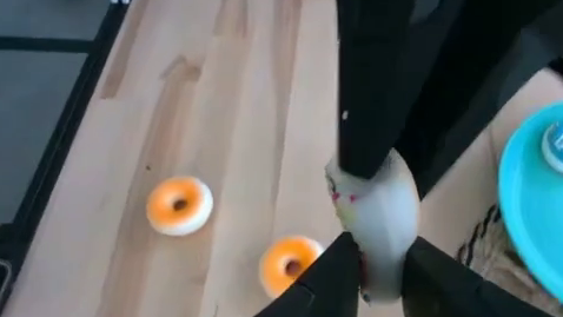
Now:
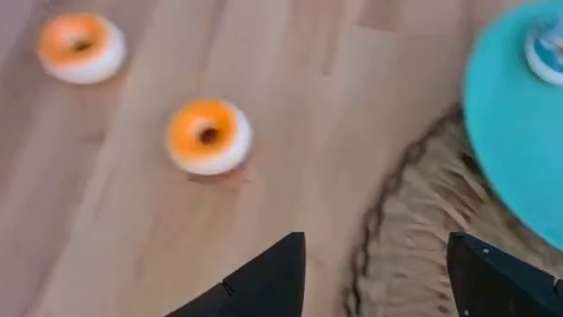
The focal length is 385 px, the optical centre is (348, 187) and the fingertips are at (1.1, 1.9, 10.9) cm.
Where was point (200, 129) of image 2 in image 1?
[285, 262]
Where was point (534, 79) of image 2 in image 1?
[554, 175]
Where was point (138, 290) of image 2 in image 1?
out of view
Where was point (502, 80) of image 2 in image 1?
[528, 179]
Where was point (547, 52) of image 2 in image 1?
[562, 151]
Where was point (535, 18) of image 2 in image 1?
[548, 124]
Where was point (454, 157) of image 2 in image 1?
[498, 252]
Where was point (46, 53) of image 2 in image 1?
[154, 214]
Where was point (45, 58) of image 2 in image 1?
[153, 218]
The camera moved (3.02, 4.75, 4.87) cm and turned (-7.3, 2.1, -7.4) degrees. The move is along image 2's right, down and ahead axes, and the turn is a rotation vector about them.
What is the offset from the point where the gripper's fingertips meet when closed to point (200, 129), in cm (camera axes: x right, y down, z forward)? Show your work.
In image 1: (285, 262)
Lens distortion: small
Corrected for the turn = (285, 262) rotated by (7.3, -2.1, 7.4) degrees = (266, 203)
Disparity in y = 203 − 129 = 74 px
Pixels from centre = 203 − 187 = 16 px
Depth = (focal length × move down − pixels from centre × move ahead) / disparity = (385 × 4.75 − 16 × 4.87) / 74 = (1828.75 − 77.92) / 74 = 1750.83 / 74 = 23.7 cm
Right of the camera = (x − centre x) × depth / focal length = (200 − 348) × 23.7 / 385 = -9.1 cm
Down from the camera = (y − centre y) × depth / focal length = (129 − 187) × 23.7 / 385 = -3.6 cm
Offset = (right, down, depth) − fingertips = (-9.1, -3.6, 23.7) − (1.1, 1.9, 10.9) = (-10.2, -5.5, 12.8) cm
Would the fingertips close on that exact spot? no
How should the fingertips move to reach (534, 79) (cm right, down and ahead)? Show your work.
In image 1: (554, 175)
Lens distortion: small
Corrected for the turn = (554, 175) rotated by (7.3, -2.1, 7.4) degrees = (541, 152)
Disparity in y = 152 − 79 = 73 px
Pixels from centre = 152 − 187 = -35 px
Depth = (focal length × move down − pixels from centre × move ahead) / disparity = (385 × 4.75 − (-35) × 4.87) / 73 = (1828.75 − (-170.45)) / 73 = 1999.2 / 73 = 27.4 cm
Right of the camera ≈ 13.4 cm
Down from the camera ≈ -7.8 cm
Offset = (right, down, depth) − fingertips = (13.4, -7.8, 27.4) − (1.1, 1.9, 10.9) = (12.3, -9.7, 16.5) cm
Would the fingertips close on that exact spot? no
